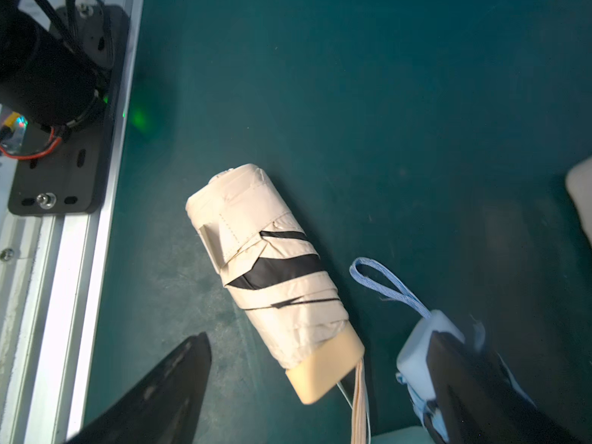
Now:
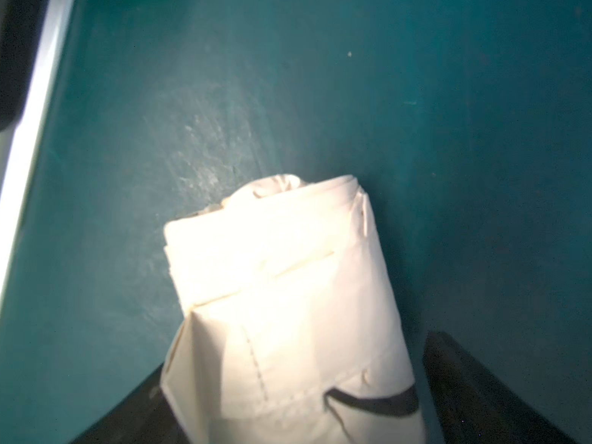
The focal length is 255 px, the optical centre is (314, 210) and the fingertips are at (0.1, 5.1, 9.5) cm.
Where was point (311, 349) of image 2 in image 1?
[251, 220]
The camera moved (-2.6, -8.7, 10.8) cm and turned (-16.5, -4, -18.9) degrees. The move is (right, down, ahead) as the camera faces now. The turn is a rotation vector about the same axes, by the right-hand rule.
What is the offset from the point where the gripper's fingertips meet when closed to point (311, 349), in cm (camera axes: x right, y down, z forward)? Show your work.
In image 1: (251, 220)
Lens distortion: small
Without the rotation = (251, 220) rotated by (16.5, 4, 18.9) degrees = (280, 128)
Parallax in y = 128 - 349 = -221 px
Pixels from centre = 128 - 210 = -82 px
Depth = (focal length * move down - pixels from centre * move ahead) / parallax = (255 * (-8.7) - (-82) * 10.8) / (-221) = (-2218.5 - (-885.6)) / (-221) = -1332.9 / (-221) = 6.0 cm
Right of the camera: about -0.1 cm
Down from the camera: about 3.1 cm
Offset = (right, down, depth) - fingertips = (-0.1, 3.1, 6.0) - (0.1, 5.1, 9.5) = (-0.2, -2.0, -3.5) cm
Between the fingers? no
